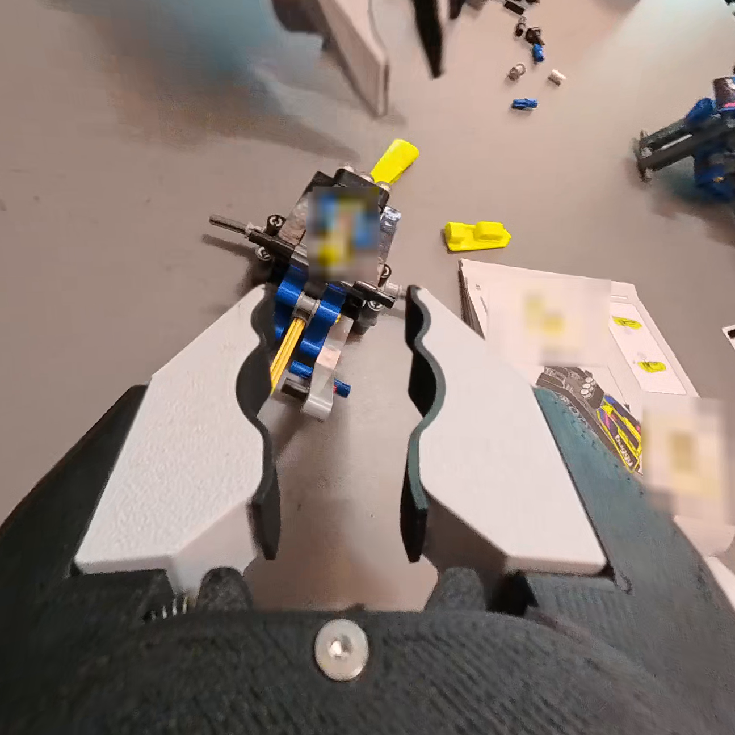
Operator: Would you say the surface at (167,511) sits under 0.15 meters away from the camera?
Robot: yes
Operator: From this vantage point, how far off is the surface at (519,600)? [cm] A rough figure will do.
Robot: about 7 centimeters
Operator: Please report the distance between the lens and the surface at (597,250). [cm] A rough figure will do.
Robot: about 26 centimeters
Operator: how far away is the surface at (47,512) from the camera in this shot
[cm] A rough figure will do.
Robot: about 7 centimeters
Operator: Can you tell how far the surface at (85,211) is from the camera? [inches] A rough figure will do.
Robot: about 7 inches
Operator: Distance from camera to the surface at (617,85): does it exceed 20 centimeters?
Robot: yes
